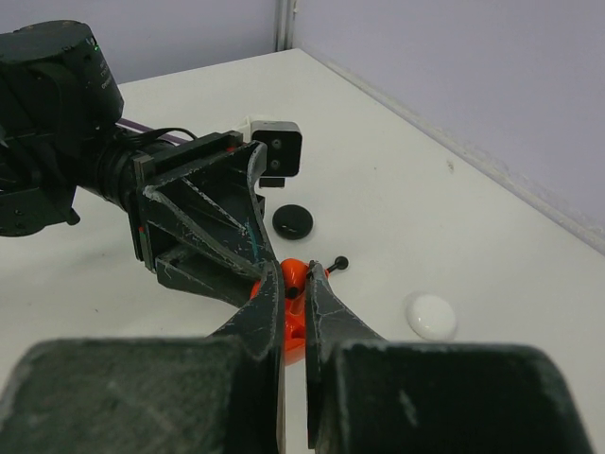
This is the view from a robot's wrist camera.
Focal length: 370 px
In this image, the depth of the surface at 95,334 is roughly 33.5 cm.
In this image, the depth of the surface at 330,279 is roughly 40.7 cm.
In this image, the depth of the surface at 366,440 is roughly 2.9 cm.
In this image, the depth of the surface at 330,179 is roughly 52.0 cm.
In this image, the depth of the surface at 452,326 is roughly 36.8 cm.
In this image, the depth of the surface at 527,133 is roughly 50.3 cm.
